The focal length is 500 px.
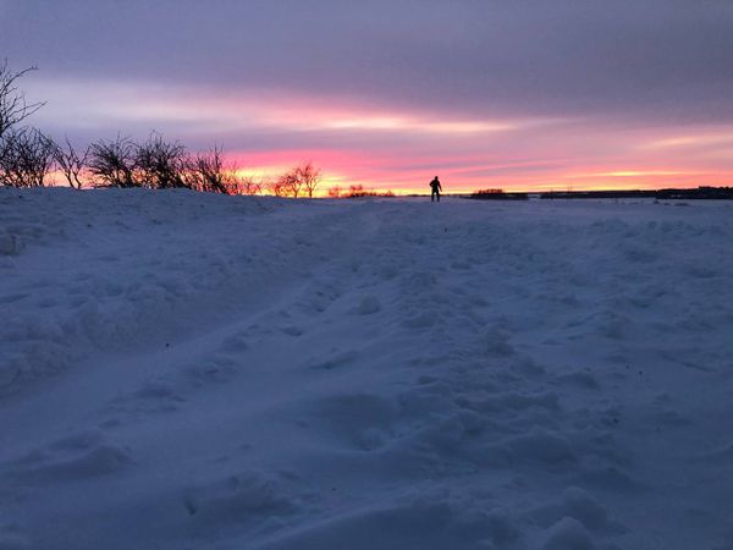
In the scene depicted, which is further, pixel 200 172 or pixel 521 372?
pixel 200 172

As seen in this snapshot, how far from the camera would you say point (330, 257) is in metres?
11.7

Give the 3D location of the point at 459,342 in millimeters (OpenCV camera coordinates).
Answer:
(985, 714, 5215)

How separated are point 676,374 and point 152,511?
4.69 meters

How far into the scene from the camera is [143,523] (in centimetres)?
275

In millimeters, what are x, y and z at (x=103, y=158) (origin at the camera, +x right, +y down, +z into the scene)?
(-18597, -8241, 34969)

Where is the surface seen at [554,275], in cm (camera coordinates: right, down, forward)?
(330, 1, 872)

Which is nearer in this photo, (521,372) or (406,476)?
(406,476)

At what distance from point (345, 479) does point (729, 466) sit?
2.64 meters

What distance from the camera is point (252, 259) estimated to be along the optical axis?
10.1m

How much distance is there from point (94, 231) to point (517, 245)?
10313mm

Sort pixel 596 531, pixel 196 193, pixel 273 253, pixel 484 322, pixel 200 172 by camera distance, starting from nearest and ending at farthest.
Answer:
pixel 596 531 < pixel 484 322 < pixel 273 253 < pixel 196 193 < pixel 200 172

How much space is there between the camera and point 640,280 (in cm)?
792

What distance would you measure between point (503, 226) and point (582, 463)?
1238 centimetres

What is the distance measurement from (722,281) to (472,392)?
5548 millimetres

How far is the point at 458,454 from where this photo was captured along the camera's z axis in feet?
11.2

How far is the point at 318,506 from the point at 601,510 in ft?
5.34

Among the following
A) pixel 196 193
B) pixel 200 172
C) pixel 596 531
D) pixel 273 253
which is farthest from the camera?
pixel 200 172

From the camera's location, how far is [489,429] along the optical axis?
3.66m

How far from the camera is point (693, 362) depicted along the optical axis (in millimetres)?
5059

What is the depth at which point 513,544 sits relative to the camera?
2535 mm

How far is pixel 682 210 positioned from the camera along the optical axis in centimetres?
1931

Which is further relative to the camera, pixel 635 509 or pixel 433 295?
pixel 433 295
